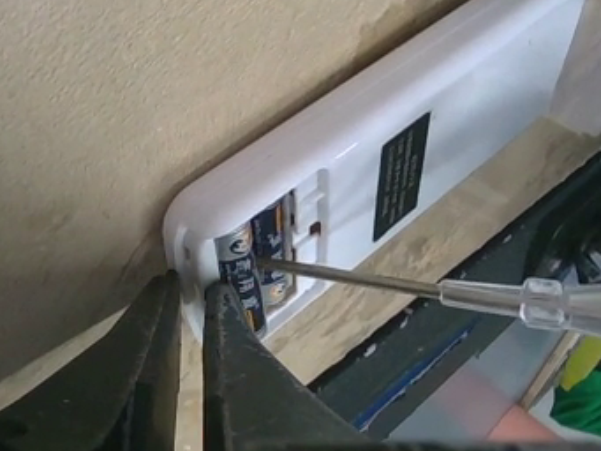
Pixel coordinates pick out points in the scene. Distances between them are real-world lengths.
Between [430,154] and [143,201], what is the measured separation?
82 mm

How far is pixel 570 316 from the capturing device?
0.130 metres

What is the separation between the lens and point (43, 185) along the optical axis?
4.33 inches

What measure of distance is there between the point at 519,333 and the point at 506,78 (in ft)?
1.295

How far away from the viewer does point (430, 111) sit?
0.167 metres

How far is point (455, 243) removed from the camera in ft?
1.030

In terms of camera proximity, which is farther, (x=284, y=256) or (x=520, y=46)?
(x=520, y=46)

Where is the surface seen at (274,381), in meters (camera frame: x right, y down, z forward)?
(-0.004, 0.021, 0.093)

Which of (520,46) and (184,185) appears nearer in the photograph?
(184,185)

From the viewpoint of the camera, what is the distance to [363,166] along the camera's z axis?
15.9cm

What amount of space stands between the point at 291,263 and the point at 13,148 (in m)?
0.073

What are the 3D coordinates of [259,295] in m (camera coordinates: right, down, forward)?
(-0.010, 0.016, 0.158)

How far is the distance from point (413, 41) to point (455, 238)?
6.22 inches

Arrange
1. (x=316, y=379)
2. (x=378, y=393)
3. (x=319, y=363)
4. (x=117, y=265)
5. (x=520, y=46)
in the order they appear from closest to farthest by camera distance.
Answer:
(x=316, y=379) < (x=117, y=265) < (x=520, y=46) < (x=319, y=363) < (x=378, y=393)

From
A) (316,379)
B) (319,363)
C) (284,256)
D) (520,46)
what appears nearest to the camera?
(316,379)

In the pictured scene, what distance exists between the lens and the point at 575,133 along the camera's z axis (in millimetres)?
366

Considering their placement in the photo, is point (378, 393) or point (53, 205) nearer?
point (53, 205)

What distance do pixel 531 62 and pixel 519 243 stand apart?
208 millimetres

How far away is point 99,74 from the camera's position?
0.106 metres

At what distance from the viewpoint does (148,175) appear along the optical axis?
129 millimetres

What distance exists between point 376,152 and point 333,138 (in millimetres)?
16

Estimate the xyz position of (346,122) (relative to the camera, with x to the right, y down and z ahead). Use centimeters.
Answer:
(1.0, -2.2, 14.9)

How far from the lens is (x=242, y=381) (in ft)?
0.299
